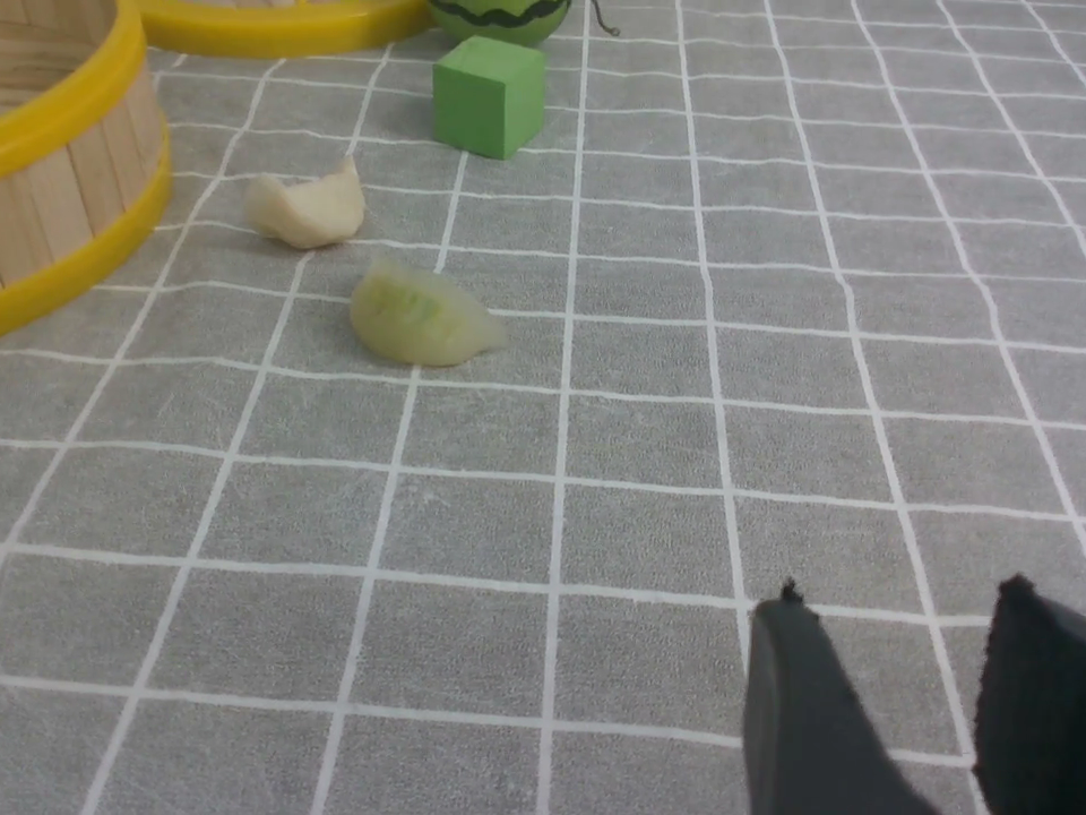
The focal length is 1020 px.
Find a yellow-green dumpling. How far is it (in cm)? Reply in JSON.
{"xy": [423, 324], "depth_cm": 33.2}
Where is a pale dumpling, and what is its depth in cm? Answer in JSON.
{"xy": [308, 213], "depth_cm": 37.2}
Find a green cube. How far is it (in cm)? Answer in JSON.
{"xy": [489, 77], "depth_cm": 42.5}
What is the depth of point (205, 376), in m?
0.333
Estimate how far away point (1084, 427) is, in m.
0.325
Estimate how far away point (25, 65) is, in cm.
44.0
